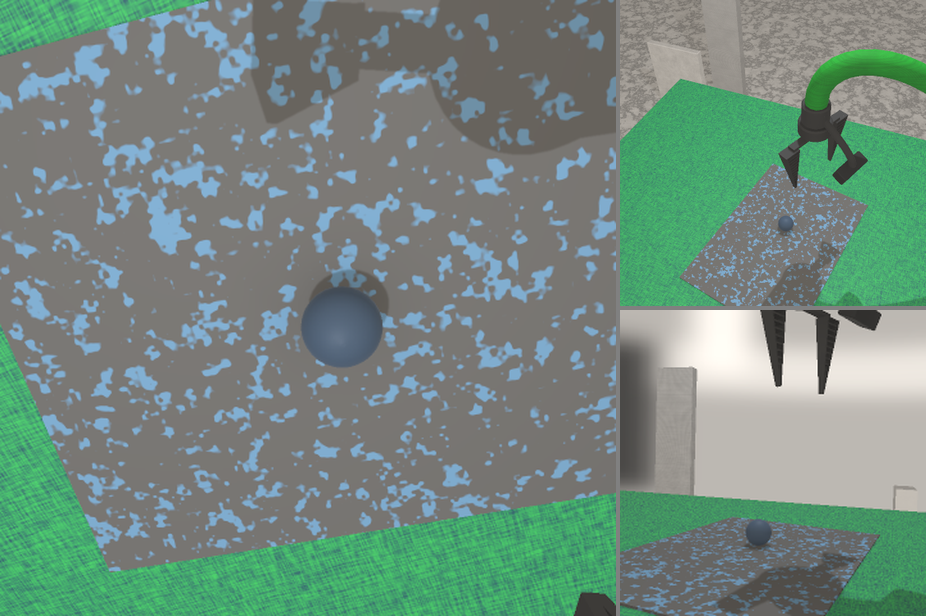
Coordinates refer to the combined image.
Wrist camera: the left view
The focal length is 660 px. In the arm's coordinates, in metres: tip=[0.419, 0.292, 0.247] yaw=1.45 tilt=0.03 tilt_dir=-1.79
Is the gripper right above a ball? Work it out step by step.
Ball: at (342, 326)
Where the gripper would land: (290, 212)
Gap right in the picture ≈ 0.026 m
Gap up in the picture ≈ -0.042 m
Picture right, in the arm's axes = (cos(yaw), sin(yaw)) = (cos(1.45), sin(1.45)) = (0.121, 0.993)
Picture up, in the arm's axes = (-sin(yaw), cos(yaw)) = (-0.993, 0.121)
Move = gap right * picture right + gap up * picture up = 0.026 * (0.121, 0.993) + (-0.042) * (-0.993, 0.121) = (0.045, 0.021) m
New position = tip + move = (0.419, 0.292) + (0.045, 0.021) = (0.464, 0.313) m
Length of the move = sqrt(0.045^2 + 0.021^2) = 0.050 m
Lined up (within 0.02 m)? 0.050 >= 0.02, so no
